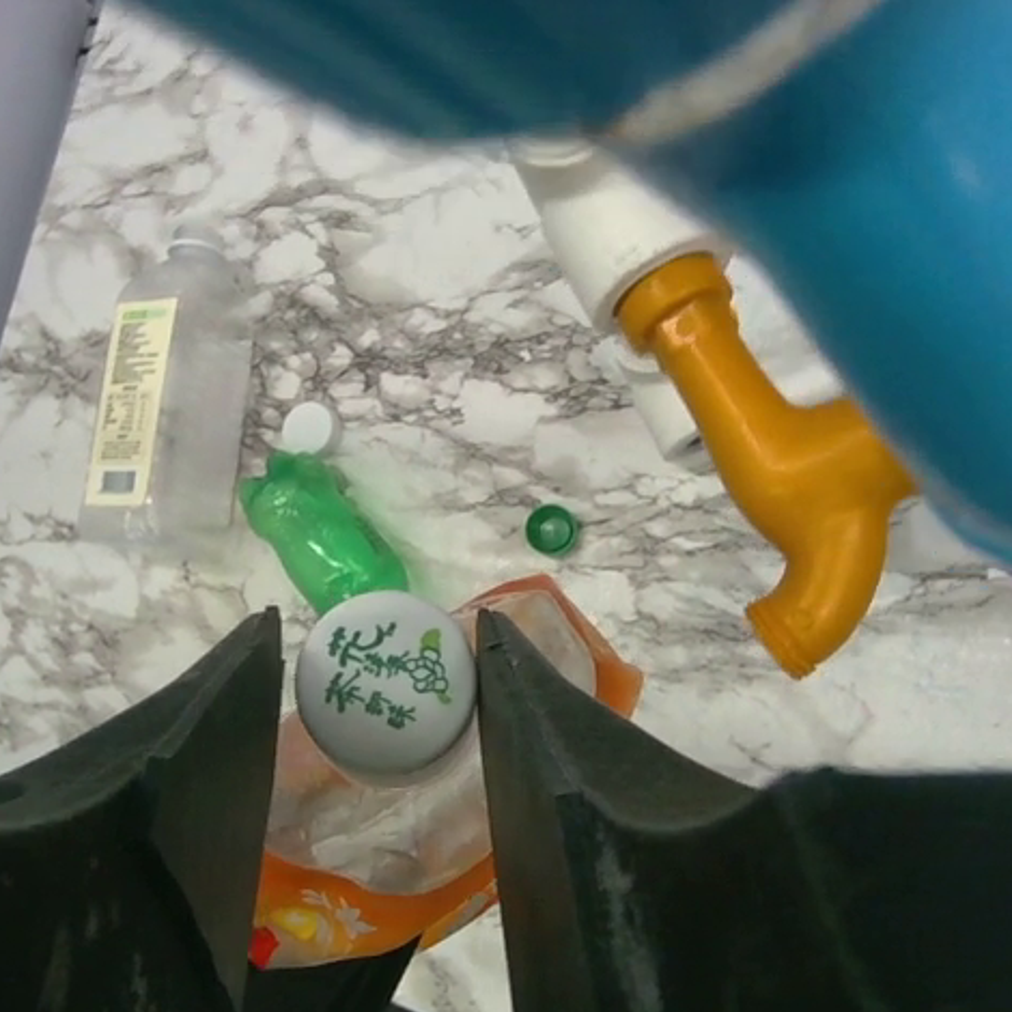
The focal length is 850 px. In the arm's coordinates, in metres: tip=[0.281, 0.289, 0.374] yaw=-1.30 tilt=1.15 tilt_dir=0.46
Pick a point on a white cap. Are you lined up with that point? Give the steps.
White cap: at (386, 666)
Going straight down, the gripper lands at: (376, 633)
Error right in the picture ≈ 0.008 m
Error up in the picture ≈ -0.007 m
Picture right, in the arm's axes = (cos(yaw), sin(yaw)) = (cos(-1.30), sin(-1.30)) = (0.267, -0.964)
Picture up, in the arm's axes = (-sin(yaw), cos(yaw)) = (0.964, 0.267)
Move = error right × picture right + error up × picture up = 0.008 × (0.267, -0.964) + (-0.007) × (0.964, 0.267) = (-0.005, -0.010) m
Target = tip + move = (0.281, 0.289) + (-0.005, -0.010) = (0.276, 0.279) m
Distance to move = √((-0.005)² + (-0.010)²) = 0.011 m
Lined up (within 0.02 m)? 0.011 < 0.02, so yes
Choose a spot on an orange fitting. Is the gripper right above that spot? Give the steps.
Orange fitting: at (812, 474)
Going straight down, the gripper lands at: (376, 633)
Error right in the picture ≈ 0.077 m
Error up in the picture ≈ 0.036 m
Picture right, in the arm's axes = (cos(yaw), sin(yaw)) = (cos(-1.30), sin(-1.30)) = (0.267, -0.964)
Picture up, in the arm's axes = (-sin(yaw), cos(yaw)) = (0.964, 0.267)
Move = error right × picture right + error up × picture up = 0.077 × (0.267, -0.964) + 0.036 × (0.964, 0.267) = (0.055, -0.065) m
Target = tip + move = (0.281, 0.289) + (0.055, -0.065) = (0.336, 0.224) m
Distance to move = √(0.055² + (-0.065)²) = 0.085 m
Lined up (within 0.02 m)? 0.085 ≥ 0.02, so no
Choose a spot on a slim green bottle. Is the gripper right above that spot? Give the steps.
Slim green bottle: at (332, 554)
Going straight down, the gripper lands at: (376, 633)
Error right in the picture ≈ -0.170 m
Error up in the picture ≈ 0.087 m
Picture right, in the arm's axes = (cos(yaw), sin(yaw)) = (cos(-1.30), sin(-1.30)) = (0.267, -0.964)
Picture up, in the arm's axes = (-sin(yaw), cos(yaw)) = (0.964, 0.267)
Move = error right × picture right + error up × picture up = -0.170 × (0.267, -0.964) + 0.087 × (0.964, 0.267) = (0.038, 0.187) m
Target = tip + move = (0.281, 0.289) + (0.038, 0.187) = (0.319, 0.476) m
Distance to move = √(0.038² + 0.187²) = 0.191 m
Lined up (within 0.02 m)? 0.191 ≥ 0.02, so no
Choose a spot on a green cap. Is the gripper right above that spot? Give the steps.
Green cap: at (554, 528)
Going straight down, the gripper lands at: (376, 633)
Error right in the picture ≈ -0.046 m (measured parallel to the ground, though from here the point appears right of the landing spot)
Error up in the picture ≈ 0.099 m
Picture right, in the arm's axes = (cos(yaw), sin(yaw)) = (cos(-1.30), sin(-1.30)) = (0.267, -0.964)
Picture up, in the arm's axes = (-sin(yaw), cos(yaw)) = (0.964, 0.267)
Move = error right × picture right + error up × picture up = -0.046 × (0.267, -0.964) + 0.099 × (0.964, 0.267) = (0.083, 0.071) m
Target = tip + move = (0.281, 0.289) + (0.083, 0.071) = (0.364, 0.360) m
Distance to move = √(0.083² + 0.071²) = 0.109 m
Lined up (within 0.02 m)? 0.109 ≥ 0.02, so no
